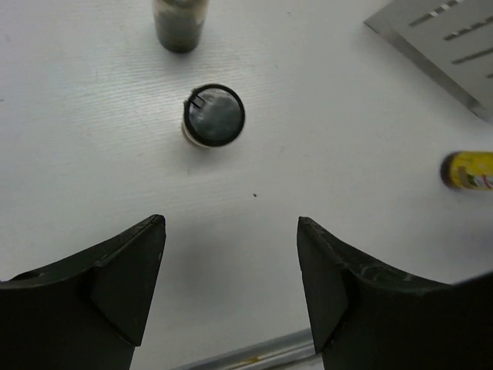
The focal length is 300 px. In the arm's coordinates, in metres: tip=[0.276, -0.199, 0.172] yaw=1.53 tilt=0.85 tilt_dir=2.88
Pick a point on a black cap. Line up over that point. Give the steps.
Black cap: at (214, 109)
Going straight down, the gripper lands at: (198, 194)
Offset right in the picture: about 0.000 m
Offset up in the picture: about 0.064 m
Picture right, in the arm's axes = (cos(yaw), sin(yaw)) = (cos(1.53), sin(1.53)) = (0.041, 0.999)
Picture up, in the arm's axes = (-sin(yaw), cos(yaw)) = (-0.999, 0.041)
Move = offset right * picture right + offset up * picture up = 0.000 * (0.041, 0.999) + 0.064 * (-0.999, 0.041) = (-0.064, 0.003) m
Goal = tip + move = (0.276, -0.199) + (-0.064, 0.003) = (0.212, -0.196) m
Distance to move = sqrt((-0.064)^2 + 0.003^2) = 0.064 m
Already lined up (within 0.02 m)? 0.064 >= 0.02, so no
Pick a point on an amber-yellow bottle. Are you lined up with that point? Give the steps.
Amber-yellow bottle: at (466, 169)
Going straight down, the gripper lands at: (198, 194)
Offset right in the picture: about 0.289 m
Offset up in the picture: about 0.025 m
Picture right, in the arm's axes = (cos(yaw), sin(yaw)) = (cos(1.53), sin(1.53)) = (0.041, 0.999)
Picture up, in the arm's axes = (-sin(yaw), cos(yaw)) = (-0.999, 0.041)
Move = offset right * picture right + offset up * picture up = 0.289 * (0.041, 0.999) + 0.025 * (-0.999, 0.041) = (-0.013, 0.290) m
Goal = tip + move = (0.276, -0.199) + (-0.013, 0.290) = (0.263, 0.091) m
Distance to move = sqrt((-0.013)^2 + 0.290^2) = 0.290 m
Lined up (within 0.02 m)? 0.290 >= 0.02, so no
